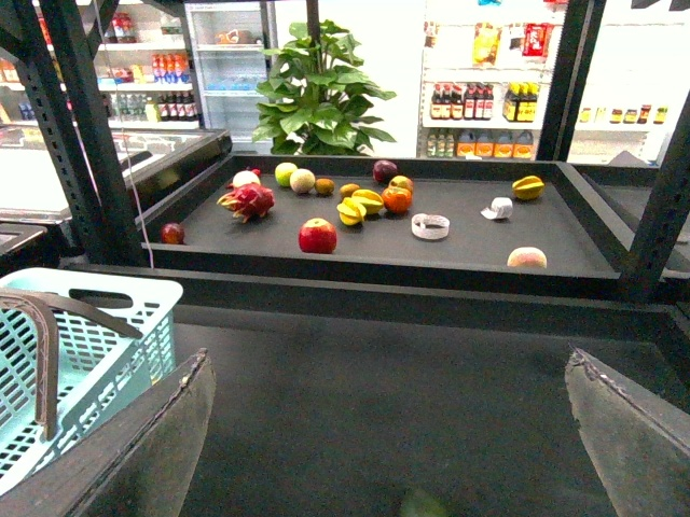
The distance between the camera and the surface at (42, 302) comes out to 0.40 metres.
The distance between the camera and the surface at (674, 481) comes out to 0.07 metres.
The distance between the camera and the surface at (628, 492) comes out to 0.08 metres.
